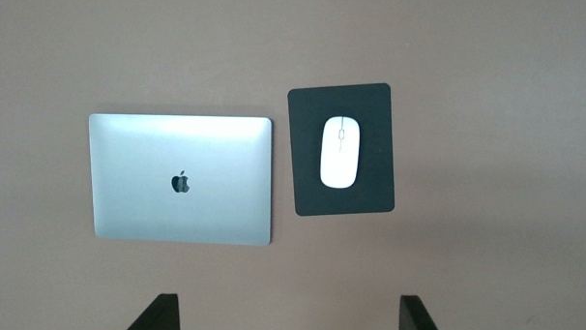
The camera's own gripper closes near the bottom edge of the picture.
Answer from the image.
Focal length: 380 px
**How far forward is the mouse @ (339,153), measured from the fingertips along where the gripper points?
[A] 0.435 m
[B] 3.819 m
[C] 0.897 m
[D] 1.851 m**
[A] 0.435 m

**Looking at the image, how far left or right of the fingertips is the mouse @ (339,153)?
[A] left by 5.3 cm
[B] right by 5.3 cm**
[B] right by 5.3 cm

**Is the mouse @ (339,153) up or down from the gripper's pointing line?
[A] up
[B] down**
[A] up

